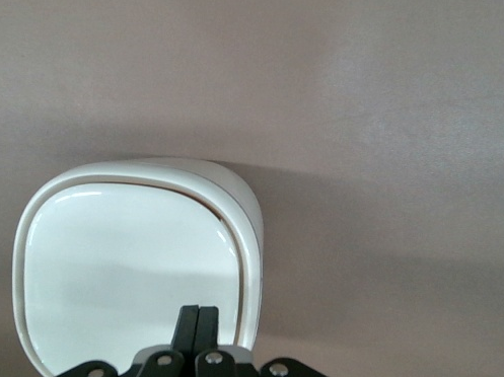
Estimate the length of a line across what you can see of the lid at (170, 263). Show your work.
Actual size ≈ 12.7 cm
Edges: (15, 274), (258, 257)
Size in the image = √((258 - 15)² + (274 - 257)²) = 244 px
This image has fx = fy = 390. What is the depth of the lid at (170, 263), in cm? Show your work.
Distance = focal length · actual size / size in the image = 390 · 12.7 / 244 = 20.3 cm
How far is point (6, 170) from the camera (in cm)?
34.8
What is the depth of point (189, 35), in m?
0.31
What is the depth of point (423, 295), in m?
0.31
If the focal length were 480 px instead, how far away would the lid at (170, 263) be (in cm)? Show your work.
Distance = focal length · actual size / size in the image = 480 · 12.7 / 244 = 25.0 cm
